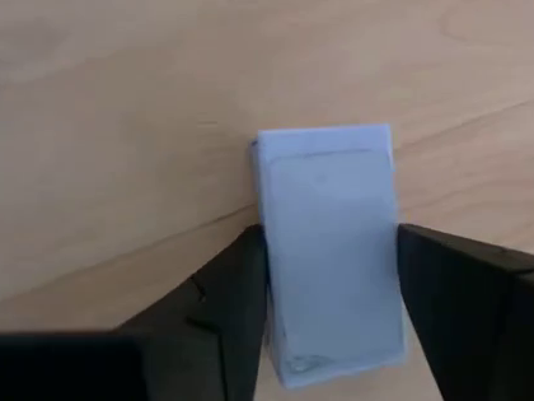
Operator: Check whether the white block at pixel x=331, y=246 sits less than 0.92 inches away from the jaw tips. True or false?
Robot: True
